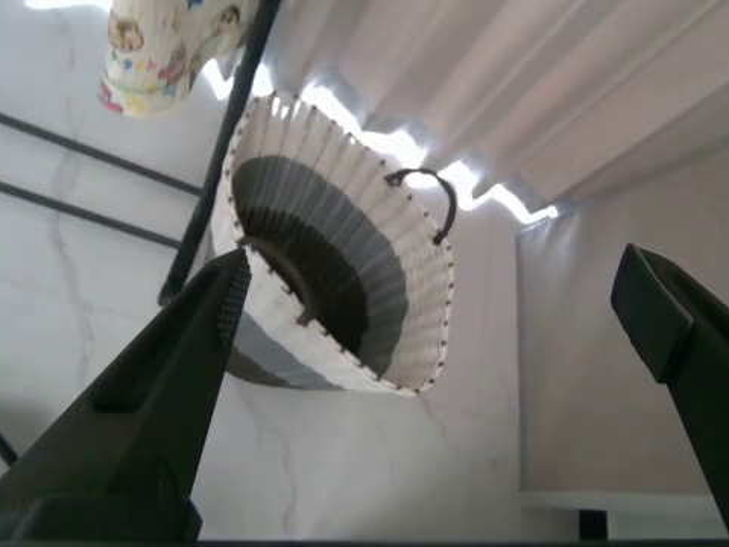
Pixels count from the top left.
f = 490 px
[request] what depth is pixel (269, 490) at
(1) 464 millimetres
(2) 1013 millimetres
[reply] (2) 1013 millimetres
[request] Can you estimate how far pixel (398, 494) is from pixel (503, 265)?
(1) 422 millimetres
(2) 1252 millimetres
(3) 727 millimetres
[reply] (3) 727 millimetres
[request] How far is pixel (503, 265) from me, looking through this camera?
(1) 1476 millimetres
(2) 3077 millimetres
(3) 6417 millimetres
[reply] (1) 1476 millimetres
